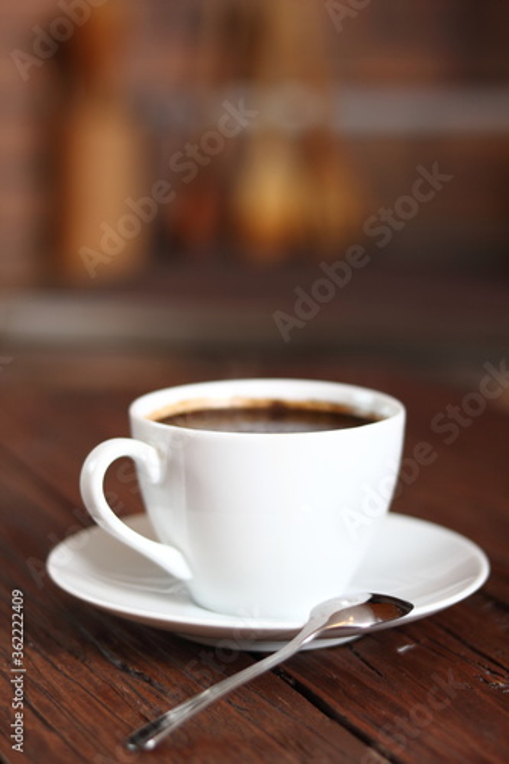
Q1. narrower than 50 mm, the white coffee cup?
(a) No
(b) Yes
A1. (a) No

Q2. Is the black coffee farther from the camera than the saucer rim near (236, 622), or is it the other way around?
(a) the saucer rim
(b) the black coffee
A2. (b) the black coffee

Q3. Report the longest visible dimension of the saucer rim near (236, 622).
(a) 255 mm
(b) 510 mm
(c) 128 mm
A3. (c) 128 mm

